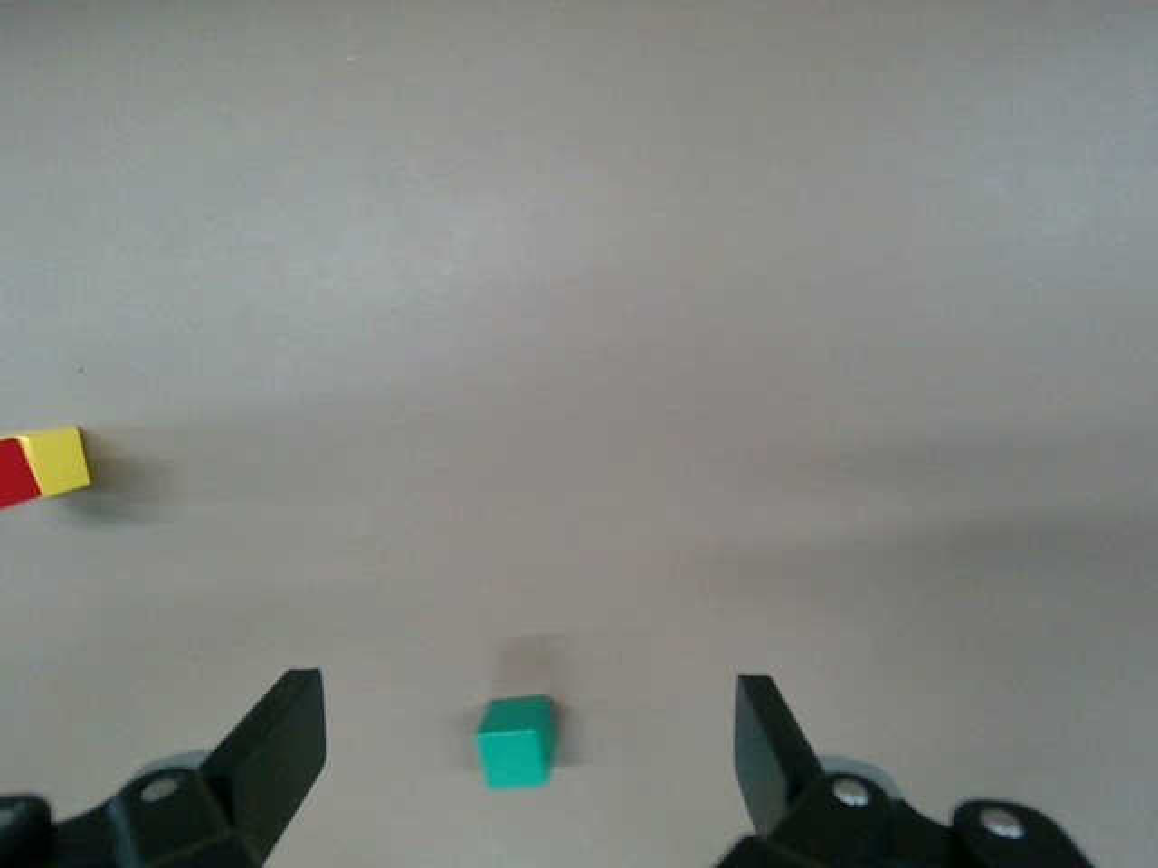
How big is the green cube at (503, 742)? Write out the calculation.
Physical size: about 6.2 cm
Edge pixels: (476, 742), (554, 742)
Size in pixels = 554 - 476 = 78 px
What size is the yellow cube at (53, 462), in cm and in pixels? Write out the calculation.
Physical size: about 5.1 cm
Edge pixels: (45, 429), (61, 492)
Size in pixels = sqrt((61 - 45)^2 + (492 - 429)^2) = 65 px
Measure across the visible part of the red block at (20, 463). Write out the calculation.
Physical size: about 4.4 cm
Edge pixels: (20, 443), (20, 501)
Size in pixels = 501 - 443 = 58 px
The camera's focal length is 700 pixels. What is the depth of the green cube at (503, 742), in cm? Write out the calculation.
Distance from the camera = focal length * physical size / size in pixels = 700 * 6.2 / 78 = 55.6 cm
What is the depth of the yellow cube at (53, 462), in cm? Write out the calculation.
Distance from the camera = focal length * physical size / size in pixels = 700 * 5.1 / 65 = 54.9 cm
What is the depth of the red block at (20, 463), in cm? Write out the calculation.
Distance from the camera = focal length * physical size / size in pixels = 700 * 4.4 / 58 = 53.1 cm
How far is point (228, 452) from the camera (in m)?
0.563
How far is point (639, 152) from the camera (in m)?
0.491
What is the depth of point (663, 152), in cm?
48.9
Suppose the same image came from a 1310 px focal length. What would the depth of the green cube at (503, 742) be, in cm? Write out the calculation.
Distance from the camera = focal length * physical size / size in pixels = 1310 * 6.2 / 78 = 104.1 cm
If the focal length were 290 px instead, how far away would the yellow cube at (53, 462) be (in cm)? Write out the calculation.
Distance from the camera = focal length * physical size / size in pixels = 290 * 5.1 / 65 = 22.8 cm
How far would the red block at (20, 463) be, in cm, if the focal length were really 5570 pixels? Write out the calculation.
Distance from the camera = focal length * physical size / size in pixels = 5570 * 4.4 / 58 = 422.6 cm
